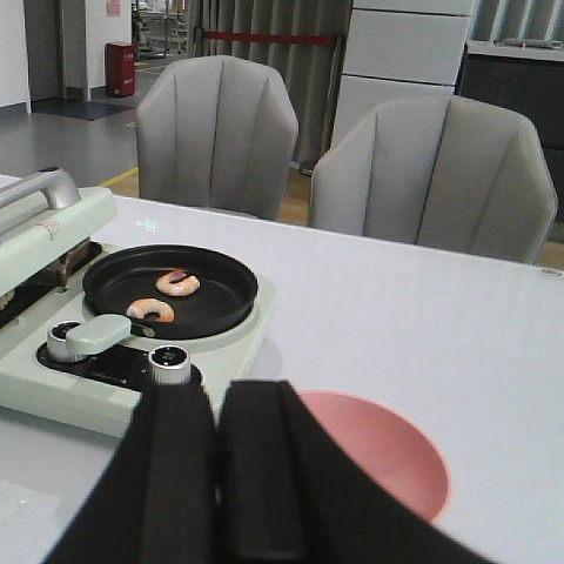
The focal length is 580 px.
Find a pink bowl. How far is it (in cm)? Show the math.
Position in the image: (383, 460)
Edge pixels: (325, 391), (449, 500)
Apparent size = sqrt((449 - 325)**2 + (500 - 391)**2) = 165 px
Real size ~ 10.8 cm
Depth = focal length * real size / apparent size = 580 * 10.8 / 165 = 38.0 cm
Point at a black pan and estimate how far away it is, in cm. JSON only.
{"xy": [213, 297], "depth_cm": 56.5}
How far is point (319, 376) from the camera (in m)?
0.552
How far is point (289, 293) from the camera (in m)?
0.707
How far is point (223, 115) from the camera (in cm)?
181.0
